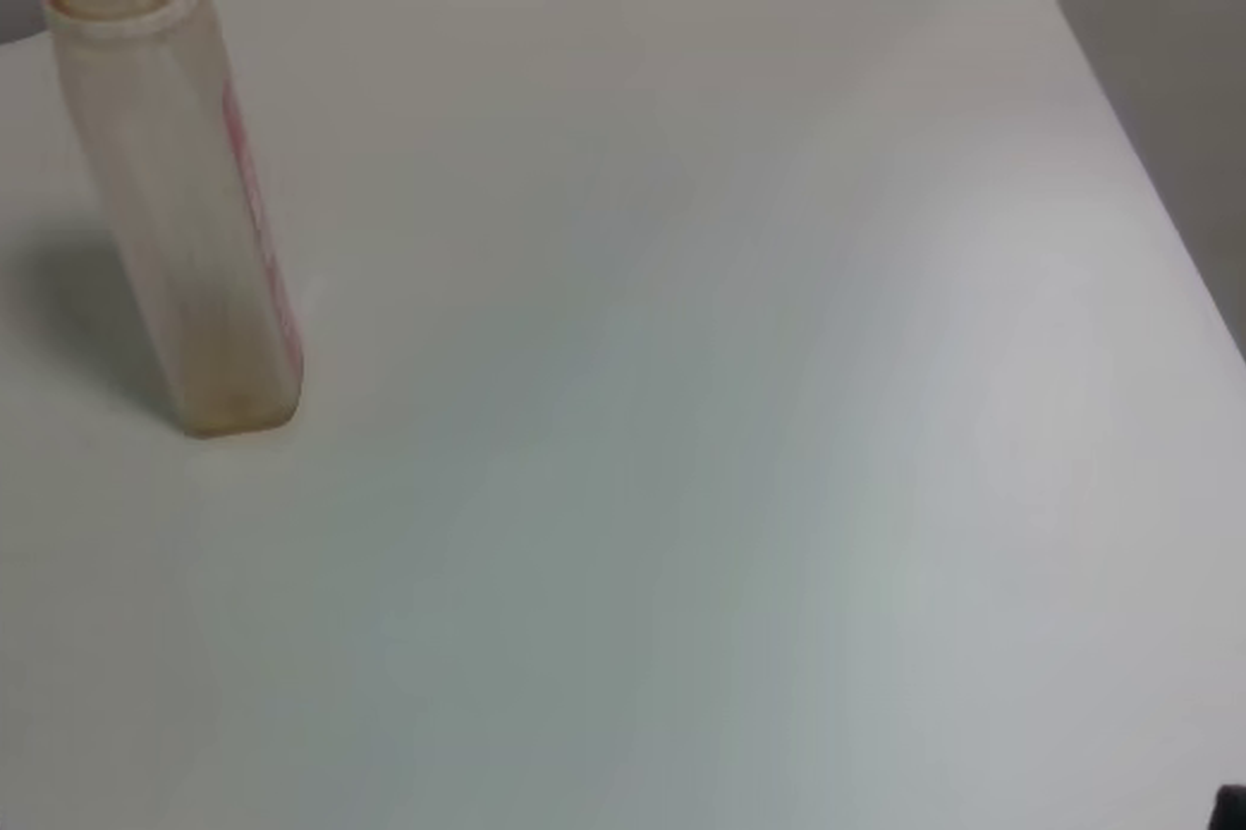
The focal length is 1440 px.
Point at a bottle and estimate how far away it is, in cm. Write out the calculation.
Pixel: (185, 216)
Edge pixels: (112, 226), (258, 189)
Apparent span = sqrt((258 - 112)^2 + (226 - 189)^2) = 151 px
Real span: about 4.2 cm
Depth = focal length * real span / apparent span = 1440 * 4.2 / 151 = 40.1 cm
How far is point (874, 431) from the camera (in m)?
0.459
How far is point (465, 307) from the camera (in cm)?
50.2
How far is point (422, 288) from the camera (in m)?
0.509
